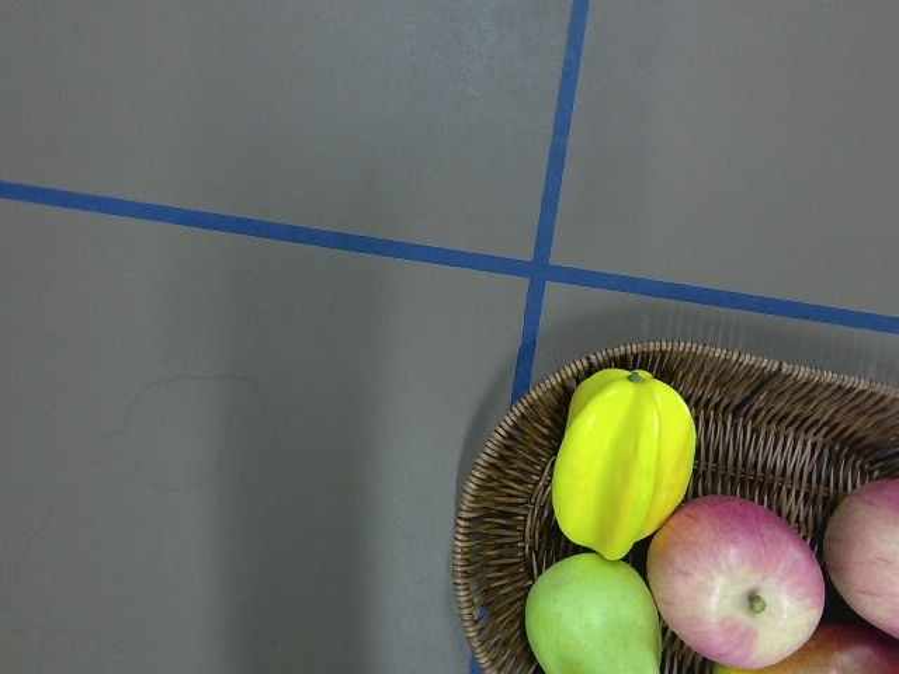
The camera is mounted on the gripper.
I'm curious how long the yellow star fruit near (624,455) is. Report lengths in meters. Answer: 0.100 m
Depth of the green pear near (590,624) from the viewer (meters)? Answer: 0.328 m
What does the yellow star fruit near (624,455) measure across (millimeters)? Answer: 71 mm
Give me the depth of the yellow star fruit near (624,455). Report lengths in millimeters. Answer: 316 mm
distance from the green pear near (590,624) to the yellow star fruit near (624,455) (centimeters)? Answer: 9.0 cm
